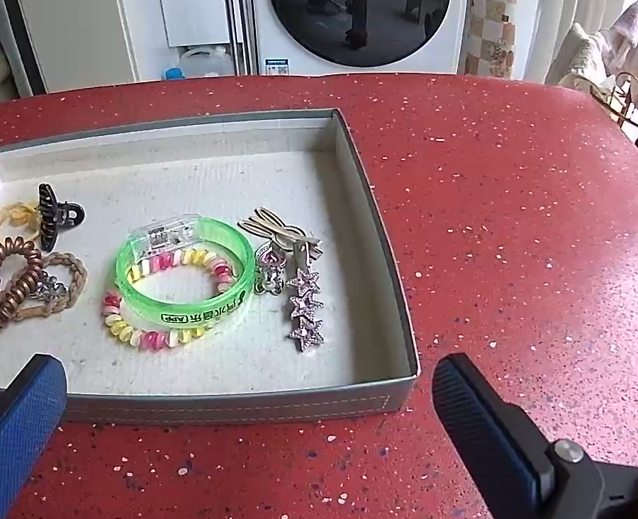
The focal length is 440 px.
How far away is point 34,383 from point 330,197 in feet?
0.742

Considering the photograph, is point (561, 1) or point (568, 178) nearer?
point (568, 178)

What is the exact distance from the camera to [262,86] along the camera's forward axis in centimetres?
40.1

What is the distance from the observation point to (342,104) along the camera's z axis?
0.378m

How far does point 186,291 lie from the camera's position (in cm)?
23.0

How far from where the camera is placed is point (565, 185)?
0.313 m

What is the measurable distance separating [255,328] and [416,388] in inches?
3.37

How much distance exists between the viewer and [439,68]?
1175mm

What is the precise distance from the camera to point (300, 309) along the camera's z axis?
0.710 feet

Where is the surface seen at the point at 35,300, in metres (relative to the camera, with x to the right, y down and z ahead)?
(-0.165, 0.027, 0.216)

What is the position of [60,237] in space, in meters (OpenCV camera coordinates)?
(-0.170, -0.013, 0.252)

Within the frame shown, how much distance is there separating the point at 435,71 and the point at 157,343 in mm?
1225

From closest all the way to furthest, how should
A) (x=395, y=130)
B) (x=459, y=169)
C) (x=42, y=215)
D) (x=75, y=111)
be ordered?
(x=42, y=215)
(x=459, y=169)
(x=395, y=130)
(x=75, y=111)

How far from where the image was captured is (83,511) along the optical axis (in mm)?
149

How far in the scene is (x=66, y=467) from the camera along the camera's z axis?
0.162m

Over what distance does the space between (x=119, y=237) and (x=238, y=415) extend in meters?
0.146

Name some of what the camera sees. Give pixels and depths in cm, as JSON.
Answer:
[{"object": "red desk", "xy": [507, 247], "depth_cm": 26.5}, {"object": "tray", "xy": [232, 406], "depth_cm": 16.4}]

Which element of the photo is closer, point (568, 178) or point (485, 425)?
point (485, 425)
